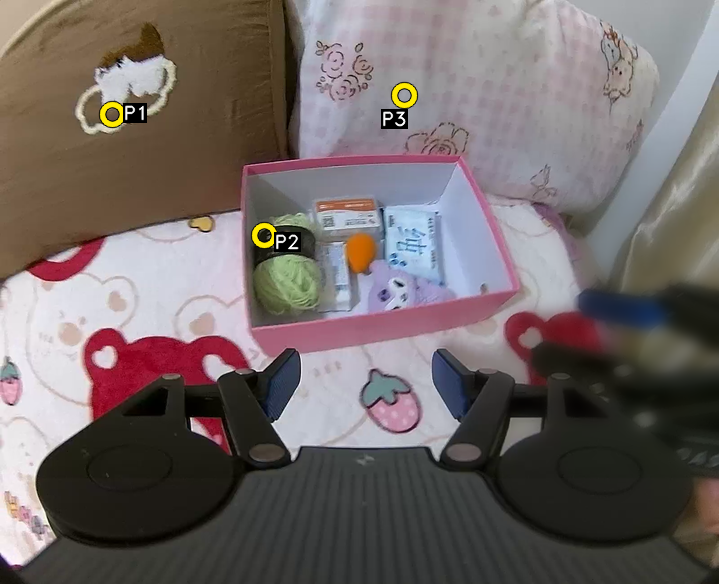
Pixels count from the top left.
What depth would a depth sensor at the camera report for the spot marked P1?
10.5 inches
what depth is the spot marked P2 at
14.8 inches
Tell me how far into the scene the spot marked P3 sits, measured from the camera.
14.1 inches
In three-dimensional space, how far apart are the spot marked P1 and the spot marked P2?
9.6 inches
